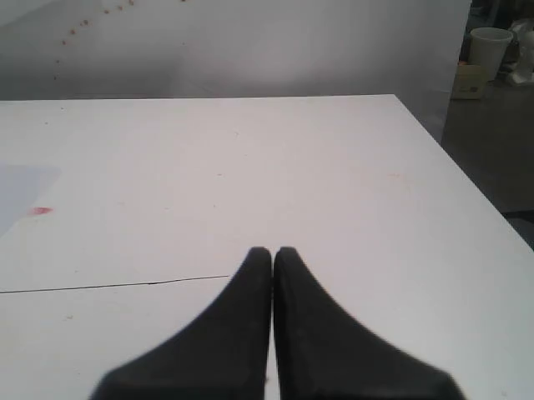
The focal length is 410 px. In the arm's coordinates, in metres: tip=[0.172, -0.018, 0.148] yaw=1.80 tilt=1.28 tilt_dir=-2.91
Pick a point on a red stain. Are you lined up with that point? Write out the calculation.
Red stain: at (39, 210)
Spot straight below the gripper: below the picture
Offset right in the picture ≈ -0.225 m
Offset up in the picture ≈ 0.245 m
Picture right, in the arm's axes = (cos(yaw), sin(yaw)) = (cos(1.80), sin(1.80)) = (-0.227, 0.974)
Picture up, in the arm's axes = (-sin(yaw), cos(yaw)) = (-0.974, -0.227)
Move = offset right · picture right + offset up · picture up = -0.225 · (-0.227, 0.974) + 0.245 · (-0.974, -0.227) = (-0.188, -0.275) m
Target = tip + move = (0.172, -0.018) + (-0.188, -0.275) = (-0.016, -0.293) m
Distance to move = √((-0.188)² + (-0.275)²) = 0.333 m
Lined up (within 0.02 m)? 0.333 ≥ 0.02, so no
